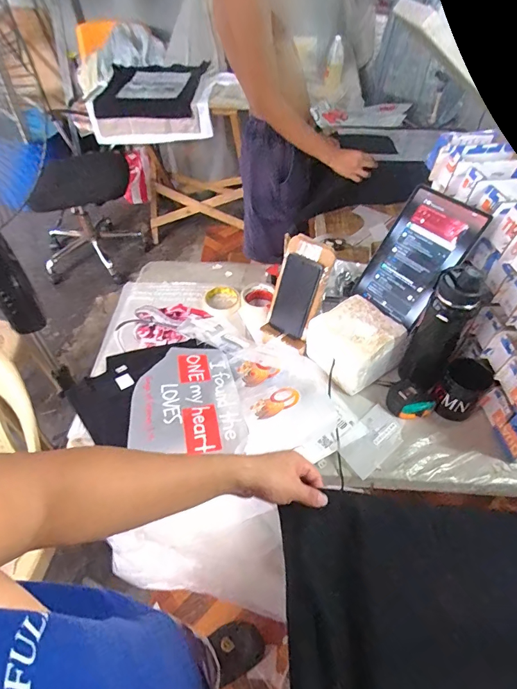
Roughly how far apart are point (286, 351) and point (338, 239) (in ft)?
1.878

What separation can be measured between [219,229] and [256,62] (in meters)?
1.588

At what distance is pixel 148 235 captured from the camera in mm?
2785

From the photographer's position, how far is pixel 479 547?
0.495 m

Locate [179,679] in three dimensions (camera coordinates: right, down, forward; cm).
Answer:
(-8.4, 35.6, 42.1)

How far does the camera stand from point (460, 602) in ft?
1.560

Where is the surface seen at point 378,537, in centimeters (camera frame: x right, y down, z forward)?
(14.9, 24.1, 49.4)

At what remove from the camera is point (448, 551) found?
0.495 metres

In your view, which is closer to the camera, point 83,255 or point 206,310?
point 206,310

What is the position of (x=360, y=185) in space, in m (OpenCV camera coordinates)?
(0.361, -0.563, 1.398)

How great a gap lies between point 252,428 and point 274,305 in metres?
0.289

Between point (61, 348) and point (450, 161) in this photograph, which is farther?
point (61, 348)

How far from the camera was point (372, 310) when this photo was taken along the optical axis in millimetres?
831

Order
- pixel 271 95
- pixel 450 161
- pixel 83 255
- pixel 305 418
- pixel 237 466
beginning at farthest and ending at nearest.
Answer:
pixel 83 255 → pixel 271 95 → pixel 450 161 → pixel 305 418 → pixel 237 466

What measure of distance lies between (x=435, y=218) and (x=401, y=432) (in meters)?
0.422

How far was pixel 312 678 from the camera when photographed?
0.419m

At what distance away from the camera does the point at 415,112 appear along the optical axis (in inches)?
87.98

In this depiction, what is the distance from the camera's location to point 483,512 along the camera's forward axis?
50.8 cm

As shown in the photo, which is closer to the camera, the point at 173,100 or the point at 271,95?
the point at 271,95

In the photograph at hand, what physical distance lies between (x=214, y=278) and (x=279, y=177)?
533 millimetres

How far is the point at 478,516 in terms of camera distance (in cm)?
50.5

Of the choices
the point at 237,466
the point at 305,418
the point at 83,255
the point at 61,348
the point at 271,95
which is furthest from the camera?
the point at 83,255

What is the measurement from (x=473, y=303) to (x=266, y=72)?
3.549 ft
